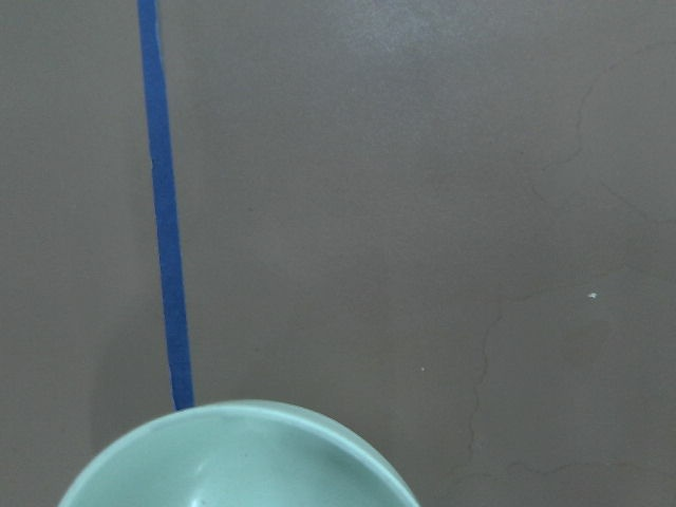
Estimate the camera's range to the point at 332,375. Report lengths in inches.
It's 8.0 inches away.

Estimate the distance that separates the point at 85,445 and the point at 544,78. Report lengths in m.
Close to 0.251 meters.

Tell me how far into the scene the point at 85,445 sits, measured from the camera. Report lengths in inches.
8.5 inches, roughly.

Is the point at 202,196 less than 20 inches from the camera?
Yes

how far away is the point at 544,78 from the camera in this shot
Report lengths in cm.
Roughly 19.6 centimeters from the viewpoint.

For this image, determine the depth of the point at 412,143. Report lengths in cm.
I'd say 20.2 centimeters.

